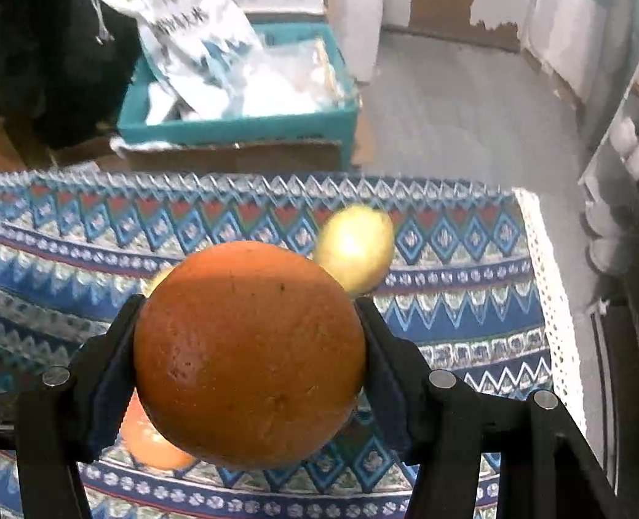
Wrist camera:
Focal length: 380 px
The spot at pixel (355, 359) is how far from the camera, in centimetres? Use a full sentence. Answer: The spot at pixel (355, 359) has a depth from the camera of 9.3 cm.
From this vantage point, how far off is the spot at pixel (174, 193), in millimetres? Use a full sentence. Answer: From where the picture was taken, the spot at pixel (174, 193) is about 365 mm away.
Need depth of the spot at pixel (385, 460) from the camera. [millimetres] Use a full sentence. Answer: From the lens, the spot at pixel (385, 460) is about 269 mm away.
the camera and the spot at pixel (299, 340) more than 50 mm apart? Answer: yes
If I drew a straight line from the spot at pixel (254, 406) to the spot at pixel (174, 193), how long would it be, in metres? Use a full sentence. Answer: The distance separating the spot at pixel (254, 406) and the spot at pixel (174, 193) is roughly 0.332 m.
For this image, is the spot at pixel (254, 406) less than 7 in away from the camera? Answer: yes
